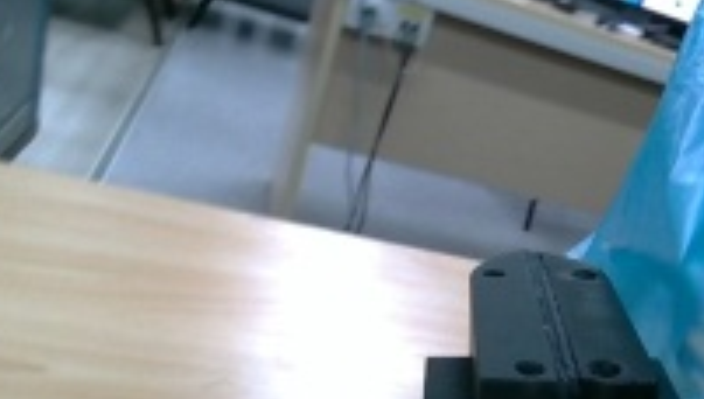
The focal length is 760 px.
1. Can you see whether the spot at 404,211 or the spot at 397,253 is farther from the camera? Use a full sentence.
For the spot at 404,211 versus the spot at 397,253, the deeper object is the spot at 404,211.
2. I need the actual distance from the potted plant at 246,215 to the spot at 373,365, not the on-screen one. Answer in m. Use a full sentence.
I'd need a view that shows the potted plant, and this one doesn't.
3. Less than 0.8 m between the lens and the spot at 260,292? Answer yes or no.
yes
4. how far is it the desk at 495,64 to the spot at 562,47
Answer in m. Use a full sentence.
The Euclidean distance from the desk at 495,64 to the spot at 562,47 measures 0.15 m.
